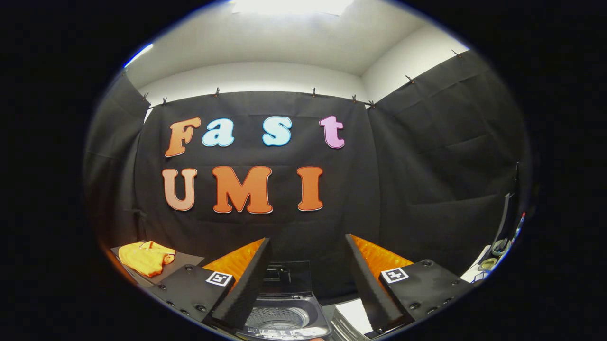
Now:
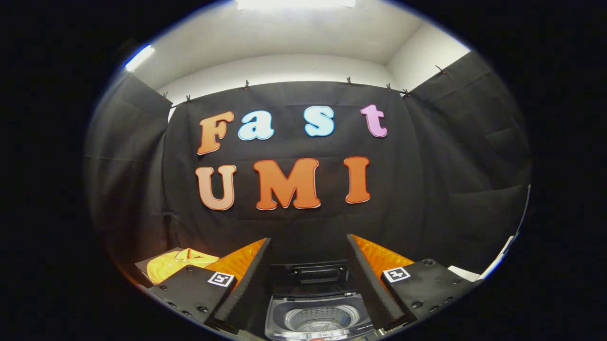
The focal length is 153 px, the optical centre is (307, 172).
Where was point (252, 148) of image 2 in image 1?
[213, 153]
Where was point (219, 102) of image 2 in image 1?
[190, 107]
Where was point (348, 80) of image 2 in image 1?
[313, 91]
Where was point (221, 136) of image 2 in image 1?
[187, 141]
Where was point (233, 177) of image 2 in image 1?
[193, 180]
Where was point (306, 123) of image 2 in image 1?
[264, 132]
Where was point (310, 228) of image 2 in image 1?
[262, 232]
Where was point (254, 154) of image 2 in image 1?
[214, 160]
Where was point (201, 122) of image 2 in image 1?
[171, 126]
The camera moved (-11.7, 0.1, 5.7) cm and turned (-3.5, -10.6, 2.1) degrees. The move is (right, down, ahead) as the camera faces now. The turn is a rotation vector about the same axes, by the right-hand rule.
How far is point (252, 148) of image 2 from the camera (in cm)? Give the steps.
Same point in image 1: (213, 153)
Lens distortion: too large to triangulate
Depth by eye ≈ 90.1 cm
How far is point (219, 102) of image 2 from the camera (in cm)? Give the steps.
Same point in image 1: (190, 107)
Lens distortion: too large to triangulate
Depth by eye ≈ 92.5 cm
